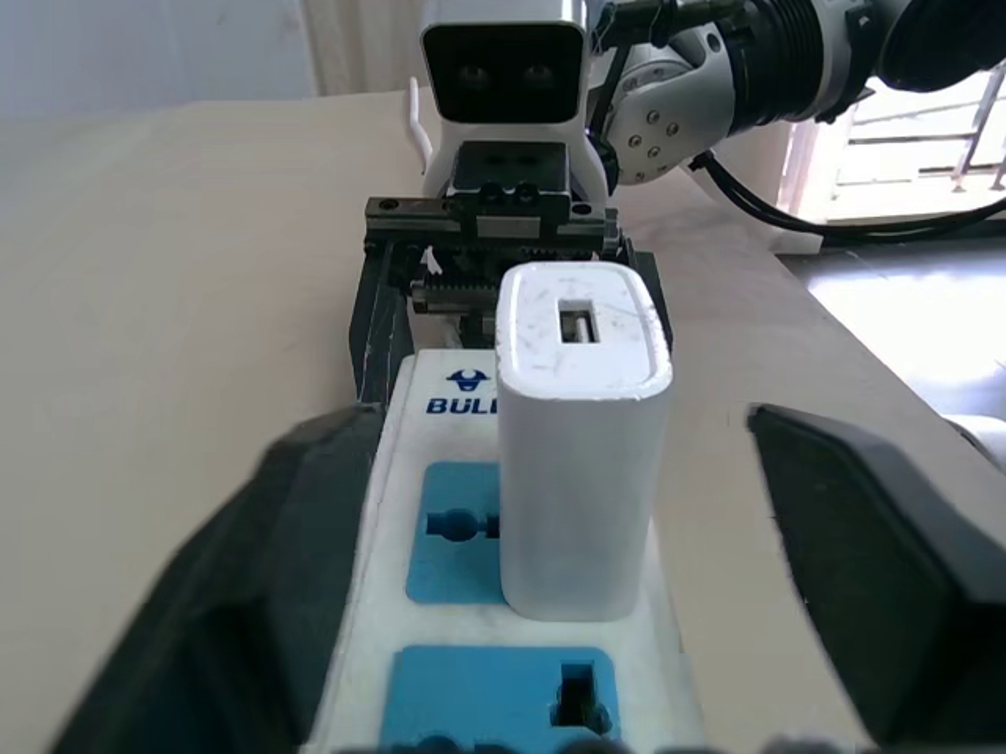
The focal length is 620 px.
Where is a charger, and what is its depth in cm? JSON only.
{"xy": [579, 439], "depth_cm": 8.1}
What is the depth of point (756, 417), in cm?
10.2
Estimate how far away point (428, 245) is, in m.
0.189
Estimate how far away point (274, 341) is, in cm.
23.1
